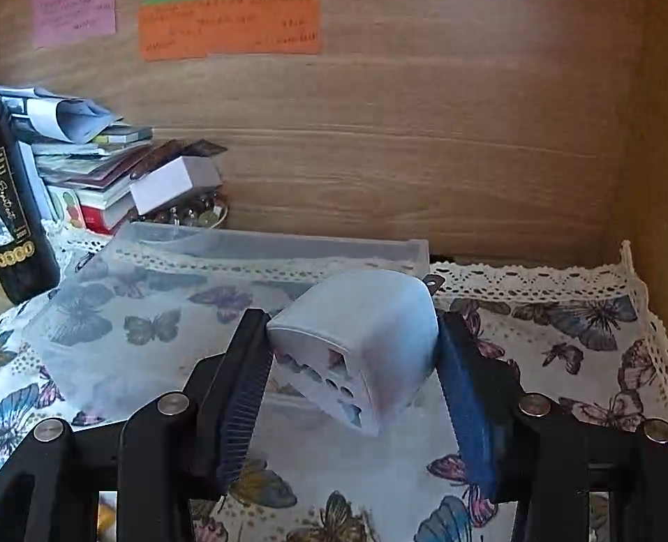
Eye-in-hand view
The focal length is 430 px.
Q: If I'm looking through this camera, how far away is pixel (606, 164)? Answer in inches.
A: about 14.3 inches
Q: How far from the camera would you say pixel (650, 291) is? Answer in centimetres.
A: about 29.5 centimetres
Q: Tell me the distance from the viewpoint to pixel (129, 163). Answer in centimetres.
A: about 39.3 centimetres
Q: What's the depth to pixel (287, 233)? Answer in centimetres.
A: about 47.6 centimetres
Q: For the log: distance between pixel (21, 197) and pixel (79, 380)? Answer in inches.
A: about 7.6 inches
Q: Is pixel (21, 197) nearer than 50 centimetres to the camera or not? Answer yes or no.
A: yes
